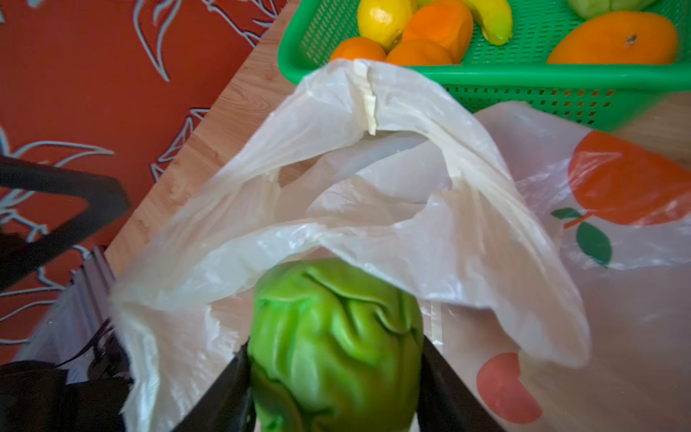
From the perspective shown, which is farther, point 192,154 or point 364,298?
point 192,154

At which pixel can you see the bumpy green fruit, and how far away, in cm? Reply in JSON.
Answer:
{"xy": [333, 337], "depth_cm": 6.8}

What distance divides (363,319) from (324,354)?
0.014 m

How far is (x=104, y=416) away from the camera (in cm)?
26.0

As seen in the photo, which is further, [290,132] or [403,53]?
[403,53]

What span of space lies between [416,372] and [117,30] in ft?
1.935

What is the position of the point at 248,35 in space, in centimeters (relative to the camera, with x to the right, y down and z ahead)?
(-20.0, -36.6, 54.6)

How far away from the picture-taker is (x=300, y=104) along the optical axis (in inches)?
4.98

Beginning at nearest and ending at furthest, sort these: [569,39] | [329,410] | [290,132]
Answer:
[329,410] < [290,132] < [569,39]

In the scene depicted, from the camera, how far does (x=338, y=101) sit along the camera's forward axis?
0.408 ft

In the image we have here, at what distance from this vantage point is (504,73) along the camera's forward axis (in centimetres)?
16.2

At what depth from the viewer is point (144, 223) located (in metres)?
0.436

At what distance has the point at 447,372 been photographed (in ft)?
0.223

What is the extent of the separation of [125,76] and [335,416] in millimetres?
576

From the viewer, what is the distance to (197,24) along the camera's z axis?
46.9cm

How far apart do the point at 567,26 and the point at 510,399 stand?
13.41 inches

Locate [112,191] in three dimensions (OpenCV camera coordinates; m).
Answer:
(-0.103, -0.008, 0.110)

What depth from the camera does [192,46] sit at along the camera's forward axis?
1.559 feet
